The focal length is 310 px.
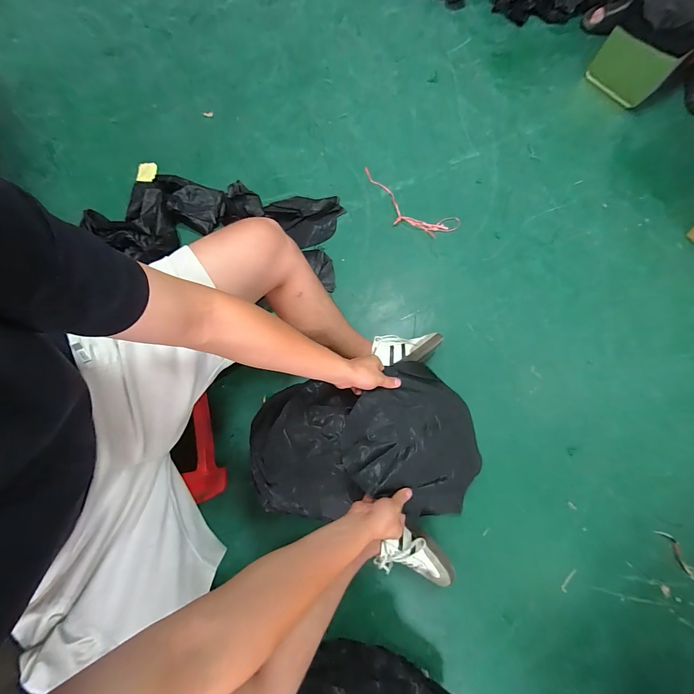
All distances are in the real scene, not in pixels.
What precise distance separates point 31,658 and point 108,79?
156.7cm

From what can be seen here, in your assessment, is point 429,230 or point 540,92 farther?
point 540,92

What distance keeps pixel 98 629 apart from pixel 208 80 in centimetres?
147.7

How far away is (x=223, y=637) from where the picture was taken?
322mm

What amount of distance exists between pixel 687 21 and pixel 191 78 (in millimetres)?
1542

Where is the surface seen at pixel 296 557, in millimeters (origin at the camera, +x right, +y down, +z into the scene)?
(-67, 278, 413)

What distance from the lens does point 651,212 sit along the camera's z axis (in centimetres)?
105.0

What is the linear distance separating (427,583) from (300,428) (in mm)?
557

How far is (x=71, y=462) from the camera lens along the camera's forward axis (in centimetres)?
32.1

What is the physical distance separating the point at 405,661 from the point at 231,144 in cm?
153.2

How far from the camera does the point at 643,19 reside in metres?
0.928

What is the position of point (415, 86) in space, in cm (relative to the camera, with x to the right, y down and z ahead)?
(25.1, -95.6, 114.6)

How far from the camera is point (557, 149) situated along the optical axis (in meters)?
1.110

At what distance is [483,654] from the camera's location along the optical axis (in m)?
0.758

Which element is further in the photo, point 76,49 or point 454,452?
point 76,49

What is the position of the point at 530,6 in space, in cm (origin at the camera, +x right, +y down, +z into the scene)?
(71.9, -133.0, 122.3)

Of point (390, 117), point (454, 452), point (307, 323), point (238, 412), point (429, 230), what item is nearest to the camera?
point (454, 452)

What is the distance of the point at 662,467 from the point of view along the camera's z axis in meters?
0.871

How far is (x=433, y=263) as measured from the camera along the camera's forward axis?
0.989m

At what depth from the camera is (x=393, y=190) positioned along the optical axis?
1053 mm

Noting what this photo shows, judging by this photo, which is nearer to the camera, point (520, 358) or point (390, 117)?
point (520, 358)

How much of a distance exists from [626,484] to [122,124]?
6.314ft

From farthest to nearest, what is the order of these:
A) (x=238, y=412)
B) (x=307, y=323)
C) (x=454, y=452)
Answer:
(x=238, y=412) > (x=307, y=323) > (x=454, y=452)
